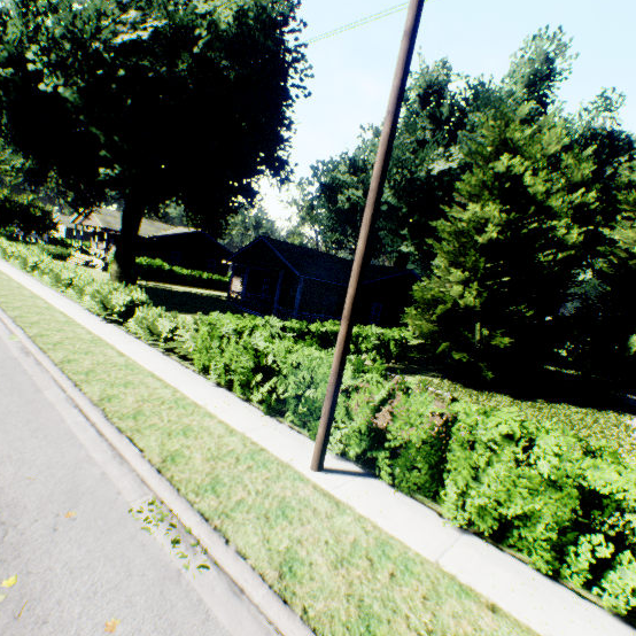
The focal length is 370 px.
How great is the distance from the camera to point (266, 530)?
445cm

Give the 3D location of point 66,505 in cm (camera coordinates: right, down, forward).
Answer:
(-306, 228, 434)

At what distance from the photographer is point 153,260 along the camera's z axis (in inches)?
1553

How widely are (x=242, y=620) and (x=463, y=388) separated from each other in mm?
14513

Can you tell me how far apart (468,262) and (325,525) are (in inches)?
546

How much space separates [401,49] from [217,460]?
6.88 metres

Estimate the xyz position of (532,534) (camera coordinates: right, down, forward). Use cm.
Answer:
(280, 283, 470)

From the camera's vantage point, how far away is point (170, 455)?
18.8ft

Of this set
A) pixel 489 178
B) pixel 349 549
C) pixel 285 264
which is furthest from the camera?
pixel 285 264

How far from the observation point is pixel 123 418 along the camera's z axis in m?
6.65

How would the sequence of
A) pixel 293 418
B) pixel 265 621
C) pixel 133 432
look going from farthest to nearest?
1. pixel 293 418
2. pixel 133 432
3. pixel 265 621

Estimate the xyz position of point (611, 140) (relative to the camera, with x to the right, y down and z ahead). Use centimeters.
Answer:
(3818, -2300, 4919)

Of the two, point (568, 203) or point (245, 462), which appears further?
point (568, 203)

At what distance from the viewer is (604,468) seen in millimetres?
4587

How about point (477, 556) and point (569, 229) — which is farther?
point (569, 229)

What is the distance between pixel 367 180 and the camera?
4049 centimetres

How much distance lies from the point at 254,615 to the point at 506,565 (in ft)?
11.2

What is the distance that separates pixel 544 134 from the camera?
19.5 metres

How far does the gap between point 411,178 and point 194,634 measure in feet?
104

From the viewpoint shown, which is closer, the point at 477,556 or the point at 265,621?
the point at 265,621

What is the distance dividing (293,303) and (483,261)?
64.0 feet

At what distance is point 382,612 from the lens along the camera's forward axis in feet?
11.8

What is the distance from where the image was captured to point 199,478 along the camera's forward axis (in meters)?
5.27
